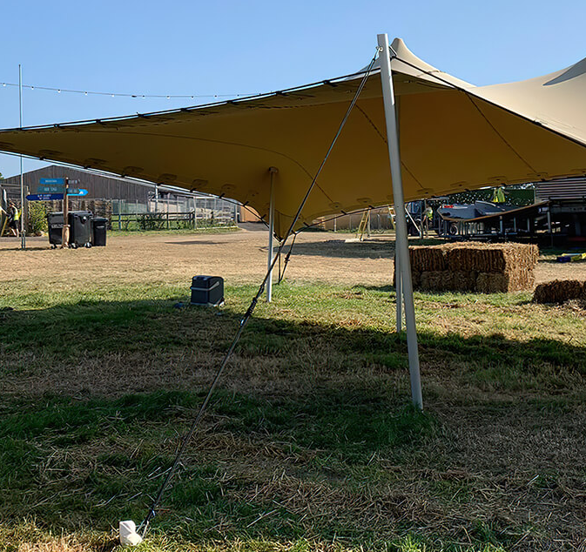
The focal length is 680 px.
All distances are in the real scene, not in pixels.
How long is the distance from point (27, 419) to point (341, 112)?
3.44m

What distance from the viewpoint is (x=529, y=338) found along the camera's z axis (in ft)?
21.9

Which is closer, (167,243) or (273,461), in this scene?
(273,461)

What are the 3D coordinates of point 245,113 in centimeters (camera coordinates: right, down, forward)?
(-36, -126, 515)

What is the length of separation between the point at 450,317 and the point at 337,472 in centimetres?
493

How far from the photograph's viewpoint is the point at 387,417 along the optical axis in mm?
4109

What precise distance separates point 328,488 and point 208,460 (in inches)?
27.2

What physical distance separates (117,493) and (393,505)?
48.5 inches

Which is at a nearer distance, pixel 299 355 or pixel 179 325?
pixel 299 355

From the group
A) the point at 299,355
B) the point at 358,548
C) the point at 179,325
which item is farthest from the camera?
the point at 179,325

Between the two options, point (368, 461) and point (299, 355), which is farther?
point (299, 355)

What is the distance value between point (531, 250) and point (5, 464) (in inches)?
370

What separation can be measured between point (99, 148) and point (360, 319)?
135 inches

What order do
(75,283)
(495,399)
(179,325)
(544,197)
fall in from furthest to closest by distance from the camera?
(544,197)
(75,283)
(179,325)
(495,399)

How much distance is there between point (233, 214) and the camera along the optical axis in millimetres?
43417

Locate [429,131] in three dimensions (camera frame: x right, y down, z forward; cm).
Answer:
(127, -134, 622)

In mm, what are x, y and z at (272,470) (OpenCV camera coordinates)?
(-103, 945, 3401)

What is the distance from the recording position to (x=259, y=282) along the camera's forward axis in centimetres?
1179

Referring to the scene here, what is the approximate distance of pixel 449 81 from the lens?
427cm

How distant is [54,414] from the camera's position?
4231 mm

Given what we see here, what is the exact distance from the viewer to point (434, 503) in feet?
9.89

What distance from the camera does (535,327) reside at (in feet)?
23.8

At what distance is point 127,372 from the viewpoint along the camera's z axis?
5436 millimetres
